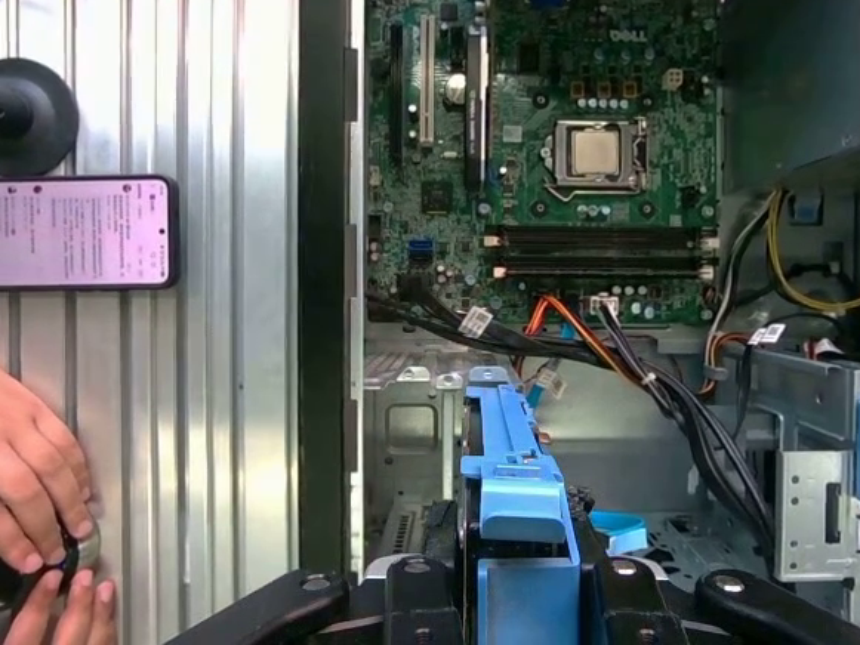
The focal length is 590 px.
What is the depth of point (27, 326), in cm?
41.3
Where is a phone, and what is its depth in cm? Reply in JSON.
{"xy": [74, 231], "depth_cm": 40.2}
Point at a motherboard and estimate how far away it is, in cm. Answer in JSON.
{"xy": [543, 163], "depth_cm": 40.5}
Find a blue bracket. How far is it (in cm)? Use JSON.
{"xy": [527, 596], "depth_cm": 11.8}
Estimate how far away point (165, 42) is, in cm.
41.4
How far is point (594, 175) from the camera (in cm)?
40.3
